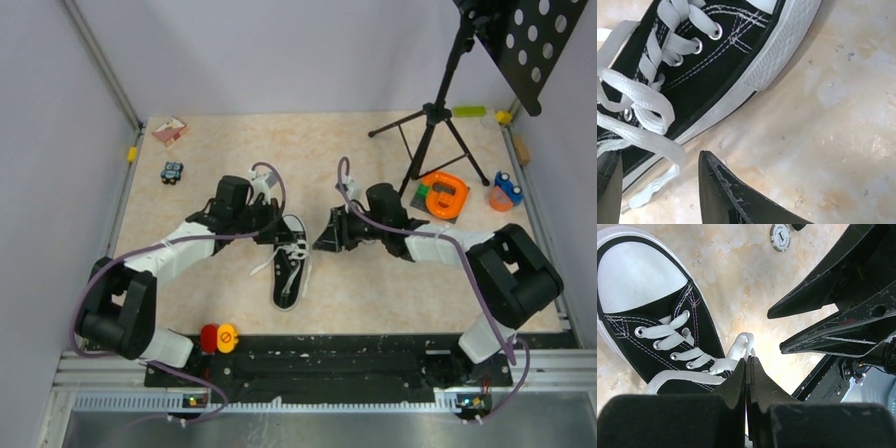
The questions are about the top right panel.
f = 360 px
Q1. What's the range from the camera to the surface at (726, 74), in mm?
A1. 195 millimeters

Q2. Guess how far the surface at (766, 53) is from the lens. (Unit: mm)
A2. 188 millimeters

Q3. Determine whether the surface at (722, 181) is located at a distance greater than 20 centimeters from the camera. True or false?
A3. false

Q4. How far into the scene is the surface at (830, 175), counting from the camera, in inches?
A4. 7.6 inches

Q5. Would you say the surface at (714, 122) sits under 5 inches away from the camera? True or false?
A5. false

